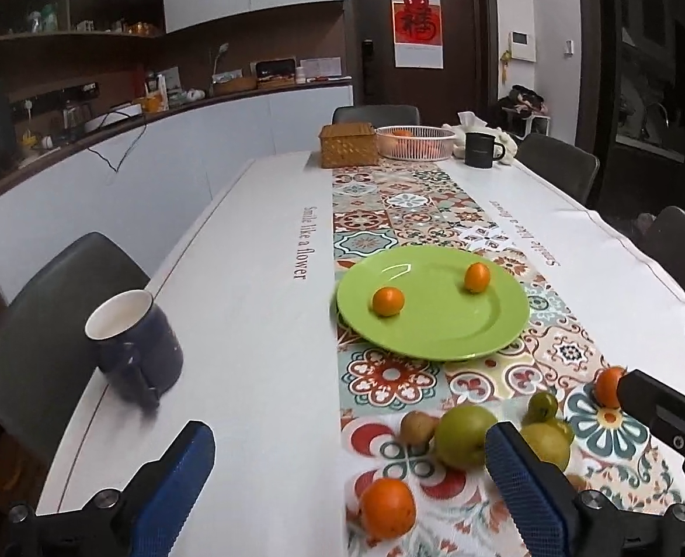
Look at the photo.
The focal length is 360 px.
Input: I want to know how far the spot at pixel (608, 141) is from the camera. Answer in millimetres.
Output: About 1510 mm.
Input: Distance from camera to the spot at pixel (204, 44): does it exceed 3200 mm?
Output: No.
Input: Depth estimate for the spot at pixel (436, 210), please. Answer in millimetres.
Output: About 660 mm.
